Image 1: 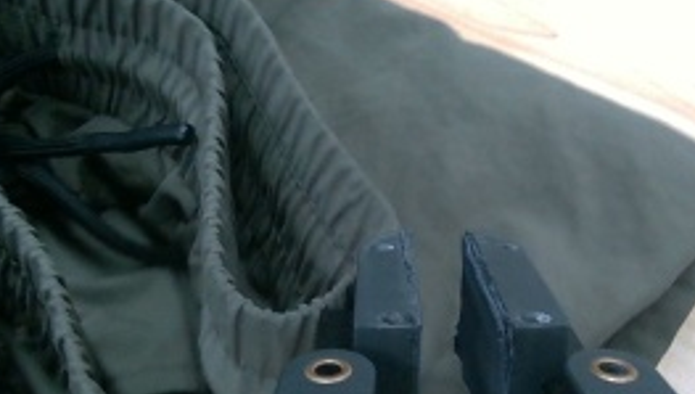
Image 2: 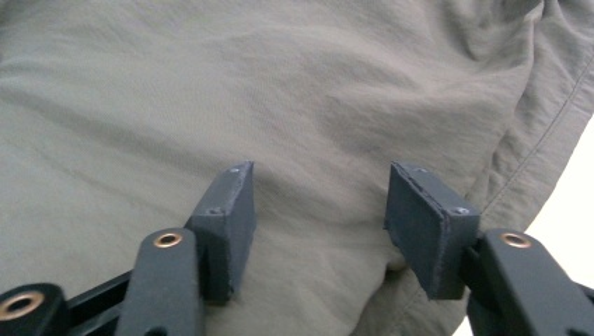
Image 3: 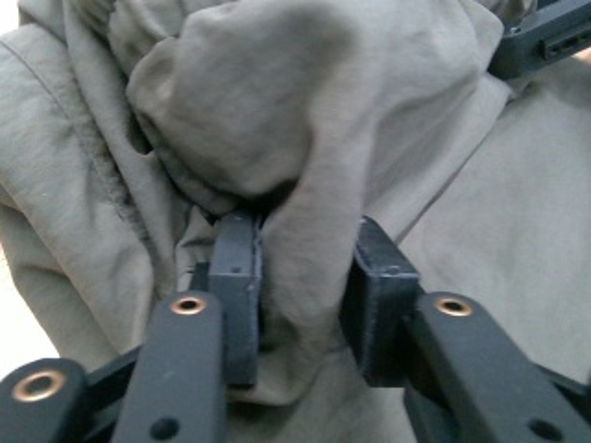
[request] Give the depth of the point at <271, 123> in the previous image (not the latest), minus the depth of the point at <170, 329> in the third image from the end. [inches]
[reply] -2.1in
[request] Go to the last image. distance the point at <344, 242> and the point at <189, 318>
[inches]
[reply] 1.3in
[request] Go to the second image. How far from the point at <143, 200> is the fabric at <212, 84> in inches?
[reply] 2.2in
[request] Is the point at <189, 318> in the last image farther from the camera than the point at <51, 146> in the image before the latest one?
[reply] No
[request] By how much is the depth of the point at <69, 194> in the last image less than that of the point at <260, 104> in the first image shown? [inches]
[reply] 3.7in
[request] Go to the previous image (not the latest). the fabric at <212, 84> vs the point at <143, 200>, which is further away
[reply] The fabric at <212, 84>
